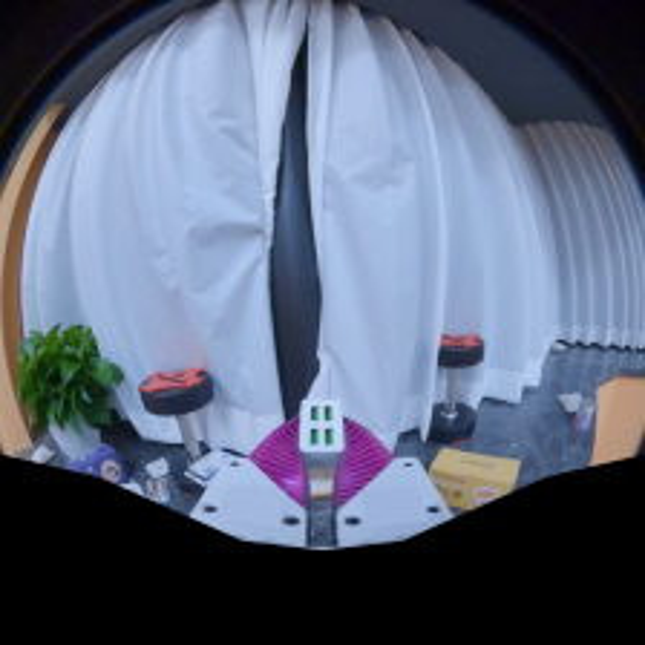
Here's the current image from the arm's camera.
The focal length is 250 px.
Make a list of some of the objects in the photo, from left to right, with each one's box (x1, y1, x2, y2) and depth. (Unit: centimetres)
1. black red stool: [138, 369, 213, 464]; 38.8 cm
2. white paper: [144, 458, 170, 478]; 47.0 cm
3. white curtain: [308, 0, 553, 449]; 47.9 cm
4. yellow cardboard box: [429, 449, 521, 510]; 31.2 cm
5. black red stool: [429, 334, 484, 443]; 56.9 cm

